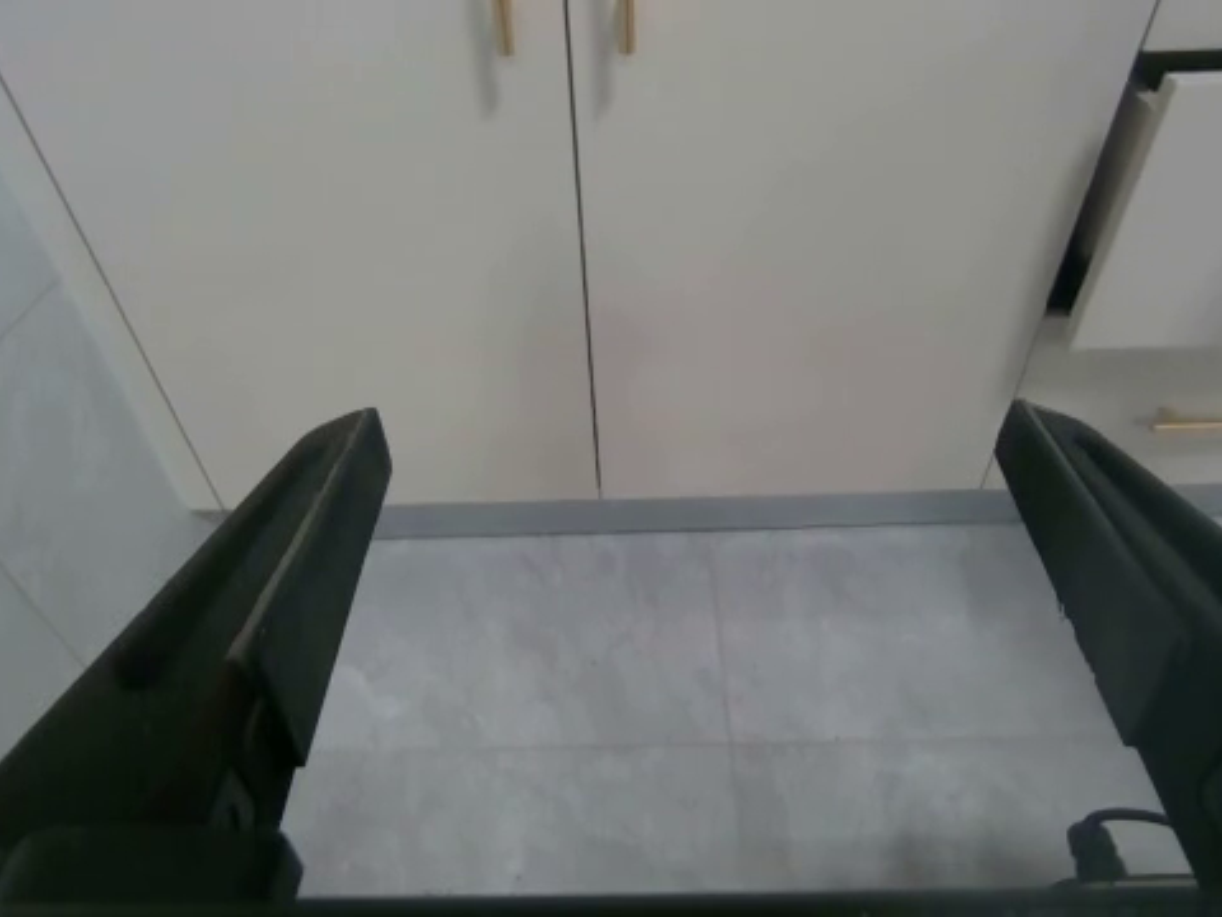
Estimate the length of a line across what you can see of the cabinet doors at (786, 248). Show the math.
Actual size ≈ 40.4 cm
Edges: (586, 248), (1060, 248)
Size in pixels = 1060 − 586 = 474 px
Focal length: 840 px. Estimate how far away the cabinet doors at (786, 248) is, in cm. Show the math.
Depth = focal length × actual size / size in pixels = 840 × 40.4 / 474 = 71.6 cm
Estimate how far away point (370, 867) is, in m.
0.782
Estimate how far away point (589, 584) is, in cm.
103.3
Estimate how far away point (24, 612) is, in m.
0.689
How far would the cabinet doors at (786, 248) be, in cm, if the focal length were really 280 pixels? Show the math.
Depth = focal length × actual size / size in pixels = 280 × 40.4 / 474 = 23.9 cm
